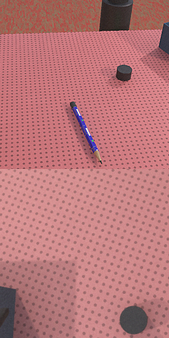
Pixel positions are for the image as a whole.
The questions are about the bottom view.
Let me know the depth of the cylinder at <133, 320>. Measure in cm. Format: JSON

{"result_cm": 33.1}

distance camera the point at <83, 312>
Measure in cm. Format: JSON

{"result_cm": 36.3}

depth of the point at <64, 283>
Measure in cm. Format: JSON

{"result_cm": 37.5}

Where along the depth axis is the point at <29, 327>, counting from the camera (cm)? Format: JSON

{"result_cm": 37.2}

